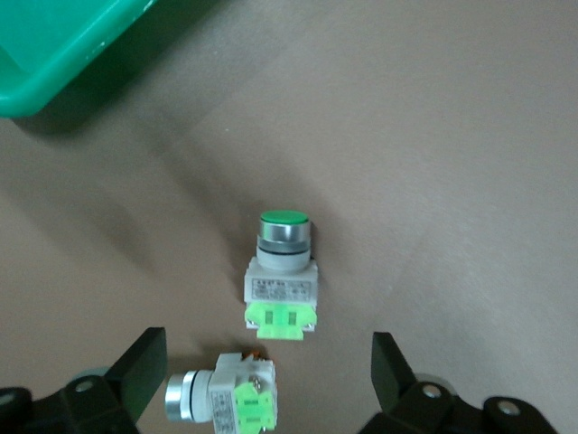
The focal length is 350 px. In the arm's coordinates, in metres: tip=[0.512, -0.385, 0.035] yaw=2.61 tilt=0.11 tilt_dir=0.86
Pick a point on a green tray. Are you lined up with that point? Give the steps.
Green tray: at (51, 38)
Where the gripper would land: (271, 341)
Error right in the picture ≈ -0.105 m
Error up in the picture ≈ 0.149 m
Picture right, in the arm's axes = (cos(yaw), sin(yaw)) = (cos(2.61), sin(2.61)) = (-0.862, 0.507)
Picture up, in the arm's axes = (-sin(yaw), cos(yaw)) = (-0.507, -0.862)
Move = error right * picture right + error up * picture up = -0.105 * (-0.862, 0.507) + 0.149 * (-0.507, -0.862) = (0.015, -0.182) m
New position = tip + move = (0.512, -0.385) + (0.015, -0.182) = (0.527, -0.567) m
Distance to move = sqrt(0.015^2 + (-0.182)^2) = 0.183 m
Lined up (within 0.02 m)? 0.183 >= 0.02, so no
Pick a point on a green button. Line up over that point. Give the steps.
Green button: at (280, 216)
Where the gripper would land: (271, 341)
Error right in the picture ≈ 0.005 m
Error up in the picture ≈ 0.061 m
Picture right, in the arm's axes = (cos(yaw), sin(yaw)) = (cos(2.61), sin(2.61)) = (-0.862, 0.507)
Picture up, in the arm's axes = (-sin(yaw), cos(yaw)) = (-0.507, -0.862)
Move = error right * picture right + error up * picture up = 0.005 * (-0.862, 0.507) + 0.061 * (-0.507, -0.862) = (-0.035, -0.050) m
New position = tip + move = (0.512, -0.385) + (-0.035, -0.050) = (0.477, -0.435) m
Distance to move = sqrt((-0.035)^2 + (-0.050)^2) = 0.061 m
Already lined up (within 0.02 m)? 0.061 >= 0.02, so no
